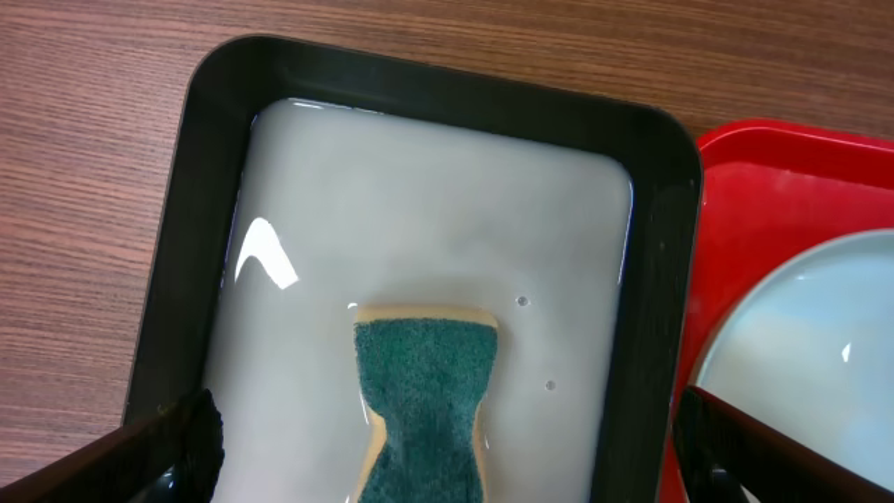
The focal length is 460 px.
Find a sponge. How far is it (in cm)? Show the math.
Position in the image: (426, 347)
Endpoints: (366, 404), (479, 405)
Apparent size = √((479 - 366)² + (405 - 404)²) = 113 px
Physical size ≈ 4.3 cm
Distance = focal length · physical size / apparent size = 460 · 4.3 / 113 = 17.5 cm
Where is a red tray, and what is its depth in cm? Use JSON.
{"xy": [799, 179], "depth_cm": 20.7}
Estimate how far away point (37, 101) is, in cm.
19.8
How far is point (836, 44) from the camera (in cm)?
21.4
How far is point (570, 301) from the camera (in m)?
0.199
